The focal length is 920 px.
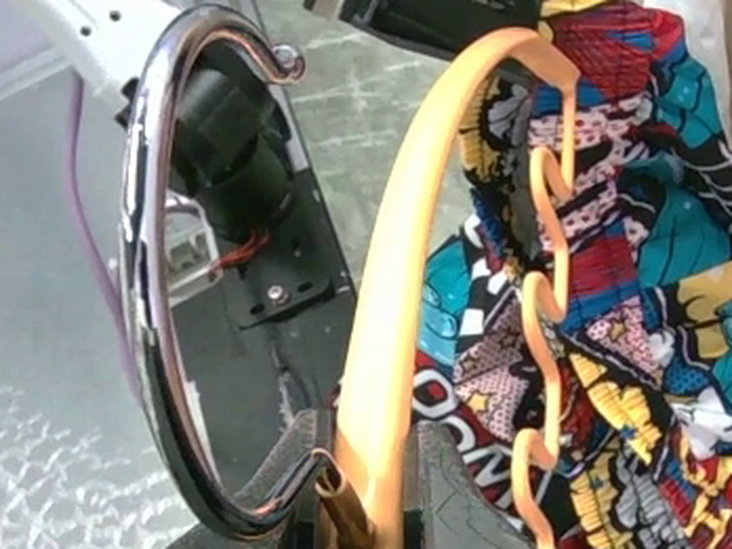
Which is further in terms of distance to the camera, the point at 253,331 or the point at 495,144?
the point at 253,331

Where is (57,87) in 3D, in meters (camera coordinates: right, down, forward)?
(-0.269, -0.163, 0.824)

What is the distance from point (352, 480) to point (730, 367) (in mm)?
337

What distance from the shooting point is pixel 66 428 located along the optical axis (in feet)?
2.037

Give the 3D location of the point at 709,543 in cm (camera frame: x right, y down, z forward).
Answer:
(15.4, 12.0, 39.3)

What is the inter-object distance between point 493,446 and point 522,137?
7.25 inches

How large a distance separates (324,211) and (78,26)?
0.665 ft

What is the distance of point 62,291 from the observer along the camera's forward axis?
0.690 metres

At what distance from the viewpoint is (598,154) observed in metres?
0.345

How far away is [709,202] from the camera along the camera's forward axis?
1.259ft

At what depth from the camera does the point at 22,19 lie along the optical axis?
82.8 centimetres

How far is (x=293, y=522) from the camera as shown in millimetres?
95

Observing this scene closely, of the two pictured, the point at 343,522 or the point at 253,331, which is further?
the point at 253,331

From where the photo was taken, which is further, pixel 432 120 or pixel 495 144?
pixel 495 144

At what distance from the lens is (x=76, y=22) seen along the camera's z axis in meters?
0.518

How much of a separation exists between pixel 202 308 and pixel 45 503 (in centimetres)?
16.2

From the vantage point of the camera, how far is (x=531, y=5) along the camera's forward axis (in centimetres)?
31.5

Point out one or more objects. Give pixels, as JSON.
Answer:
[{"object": "slim clothes hanger", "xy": [396, 247]}]
